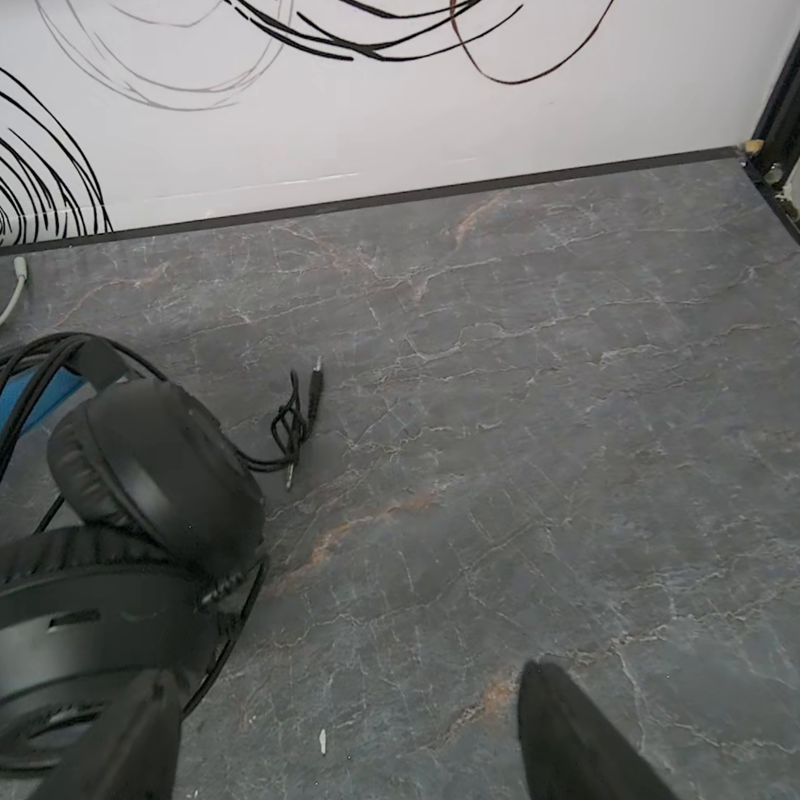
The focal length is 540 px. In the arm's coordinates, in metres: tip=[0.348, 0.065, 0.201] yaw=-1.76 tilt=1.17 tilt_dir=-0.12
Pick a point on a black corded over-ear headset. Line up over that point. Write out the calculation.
Black corded over-ear headset: pixel (85, 605)
Going straight down, the gripper lands at: (402, 796)
Offset right in the image ~ -0.090 m
Offset up in the image ~ 0.039 m
Image right, in the arm's axes = (cos(yaw), sin(yaw)) = (cos(-1.76), sin(-1.76)) = (-0.188, -0.982)
Image up, in the arm's axes = (-sin(yaw), cos(yaw)) = (0.982, -0.188)
Move = offset right * image right + offset up * image up = -0.090 * (-0.188, -0.982) + 0.039 * (0.982, -0.188) = (0.055, 0.081) m
Target = tip + move = (0.348, 0.065) + (0.055, 0.081) = (0.403, 0.146) m
Distance to move = sqrt(0.055**2 + 0.081**2) = 0.098 m
Already lined up (within 0.02 m)? 0.098 >= 0.02, so no
